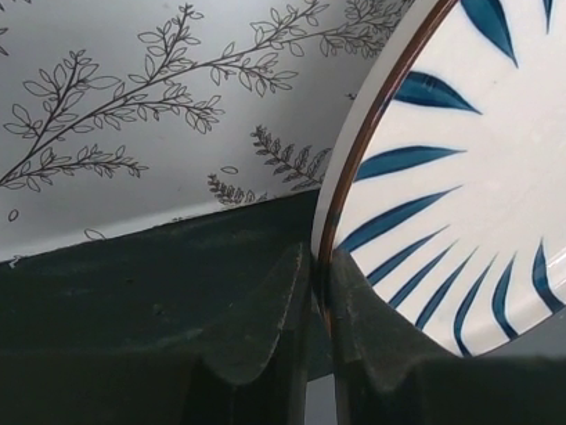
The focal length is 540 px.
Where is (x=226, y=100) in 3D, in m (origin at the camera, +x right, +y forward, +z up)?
(-0.015, 0.143, 0.029)

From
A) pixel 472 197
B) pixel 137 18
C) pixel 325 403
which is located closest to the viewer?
pixel 137 18

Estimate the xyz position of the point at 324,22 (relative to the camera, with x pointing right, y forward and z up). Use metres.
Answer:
(0.011, 0.137, 0.048)

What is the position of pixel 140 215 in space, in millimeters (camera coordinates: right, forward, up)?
(-41, 161, -1)

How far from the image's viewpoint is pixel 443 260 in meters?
0.188

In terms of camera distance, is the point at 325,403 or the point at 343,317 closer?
the point at 343,317

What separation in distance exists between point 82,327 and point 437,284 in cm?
12.4

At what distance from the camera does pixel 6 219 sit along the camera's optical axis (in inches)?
5.81

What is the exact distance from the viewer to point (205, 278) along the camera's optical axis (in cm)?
19.0

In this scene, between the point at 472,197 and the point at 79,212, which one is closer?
the point at 79,212

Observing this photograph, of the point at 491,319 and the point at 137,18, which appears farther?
the point at 491,319

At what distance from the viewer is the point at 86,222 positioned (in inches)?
6.15

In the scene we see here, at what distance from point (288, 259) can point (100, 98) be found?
59 mm

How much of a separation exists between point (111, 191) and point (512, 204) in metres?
0.133

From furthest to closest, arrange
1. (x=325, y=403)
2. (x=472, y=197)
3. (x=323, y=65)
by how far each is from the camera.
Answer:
(x=325, y=403)
(x=472, y=197)
(x=323, y=65)

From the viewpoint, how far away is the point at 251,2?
0.127 metres

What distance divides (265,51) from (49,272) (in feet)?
0.300

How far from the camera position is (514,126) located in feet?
0.531

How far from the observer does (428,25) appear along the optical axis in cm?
11.2

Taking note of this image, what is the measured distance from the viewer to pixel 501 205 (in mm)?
185

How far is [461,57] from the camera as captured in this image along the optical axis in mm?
132

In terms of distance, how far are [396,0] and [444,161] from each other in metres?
0.047

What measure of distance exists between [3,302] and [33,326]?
1.5 cm
